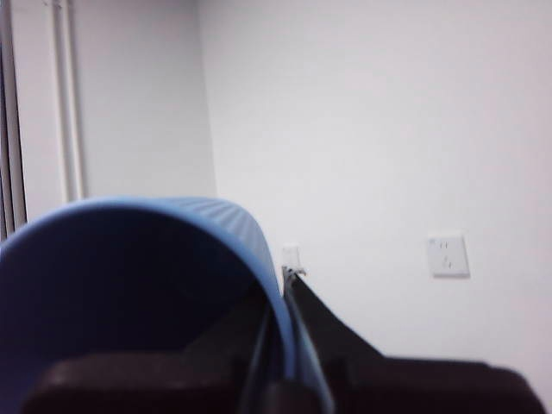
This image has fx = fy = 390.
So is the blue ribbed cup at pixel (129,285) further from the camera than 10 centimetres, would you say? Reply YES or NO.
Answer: YES
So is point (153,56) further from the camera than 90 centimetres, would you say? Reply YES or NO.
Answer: YES
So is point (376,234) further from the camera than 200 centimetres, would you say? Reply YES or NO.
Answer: NO
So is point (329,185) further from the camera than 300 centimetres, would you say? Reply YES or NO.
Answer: NO
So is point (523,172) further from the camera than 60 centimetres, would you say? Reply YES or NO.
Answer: YES
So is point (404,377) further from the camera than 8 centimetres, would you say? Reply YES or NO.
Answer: NO
